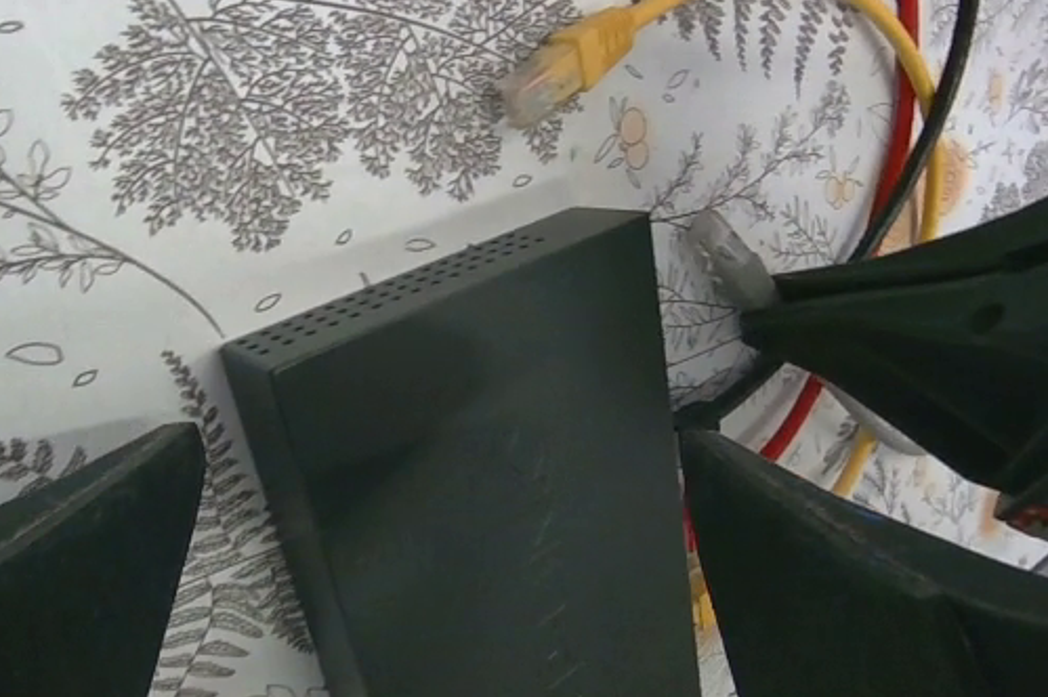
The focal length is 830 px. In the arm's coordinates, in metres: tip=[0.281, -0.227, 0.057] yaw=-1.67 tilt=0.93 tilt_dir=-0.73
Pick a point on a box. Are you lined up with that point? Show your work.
Box: pixel (486, 532)
Going straight down, the gripper lands at: (393, 429)
Error right in the image ≈ 0.025 m
Error up in the image ≈ -0.027 m
Image right, in the arm's axes = (cos(yaw), sin(yaw)) = (cos(-1.67), sin(-1.67)) = (-0.099, -0.995)
Image up, in the arm's axes = (-sin(yaw), cos(yaw)) = (0.995, -0.099)
Move = error right * image right + error up * image up = 0.025 * (-0.099, -0.995) + (-0.027) * (0.995, -0.099) = (-0.029, -0.022) m
New position = tip + move = (0.281, -0.227) + (-0.029, -0.022) = (0.252, -0.249) m
Distance to move = sqrt((-0.029)^2 + (-0.022)^2) = 0.036 m
Lined up (within 0.02 m)? 0.036 >= 0.02, so no
